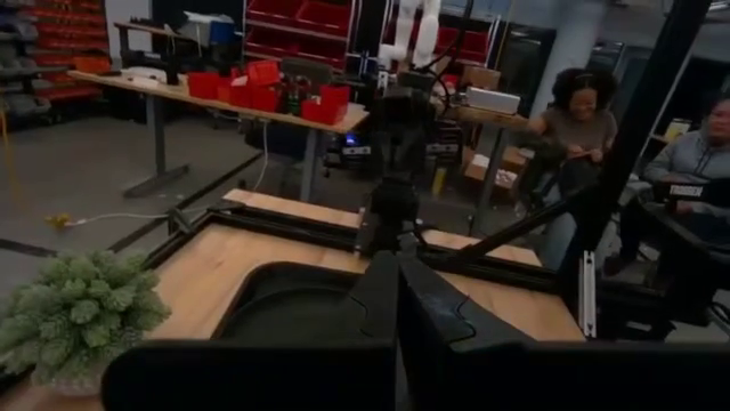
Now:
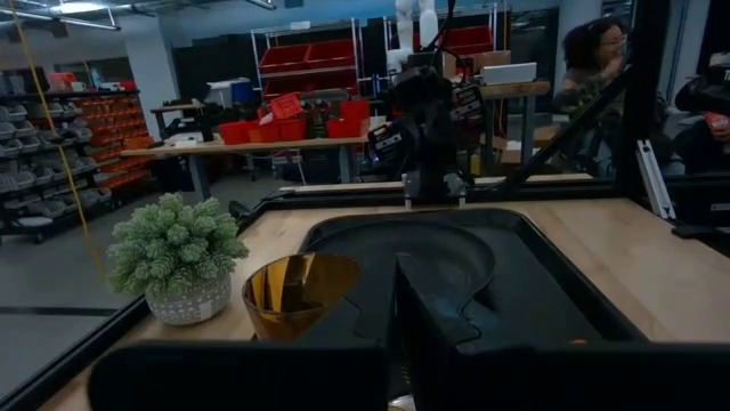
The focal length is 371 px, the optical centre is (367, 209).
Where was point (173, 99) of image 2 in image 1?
[144, 18]
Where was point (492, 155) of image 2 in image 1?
[458, 167]
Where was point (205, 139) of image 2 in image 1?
[169, 82]
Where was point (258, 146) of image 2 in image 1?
[225, 107]
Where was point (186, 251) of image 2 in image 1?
[91, 334]
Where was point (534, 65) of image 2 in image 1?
[517, 99]
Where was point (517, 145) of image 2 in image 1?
[484, 161]
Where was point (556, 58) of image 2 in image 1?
[541, 80]
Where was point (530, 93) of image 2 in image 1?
[508, 125]
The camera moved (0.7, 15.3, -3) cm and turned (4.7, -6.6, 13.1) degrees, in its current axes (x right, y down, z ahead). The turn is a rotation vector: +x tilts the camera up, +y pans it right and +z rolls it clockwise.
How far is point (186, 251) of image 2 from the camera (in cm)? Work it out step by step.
Same point in image 1: (91, 334)
Lens distortion: small
With the camera's turn undone = (91, 334) rotated by (-4.7, 6.6, -13.1) degrees = (180, 412)
Shift in y = 412 - 251 = 161 px
Pixels from centre = 412 - 209 = 203 px
Depth = (focal length * move down - pixels from centre * move ahead) / shift = (371 * 15.3 - 203 * (-3)) / 161 = (5676.3 - (-609)) / 161 = 6285.3 / 161 = 39.0 cm
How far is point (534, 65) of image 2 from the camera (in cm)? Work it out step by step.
Same point in image 1: (517, 99)
Lens distortion: small
With the camera's turn undone = (517, 99) rotated by (-4.7, 6.6, -13.1) degrees = (538, 90)
Shift in y = 90 - 65 = 25 px
Pixels from centre = 90 - 209 = -119 px
Depth = (focal length * move down - pixels from centre * move ahead) / shift = (371 * 15.3 - (-119) * (-3)) / 25 = (5676.3 - 357) / 25 = 5319.3 / 25 = 212.8 cm
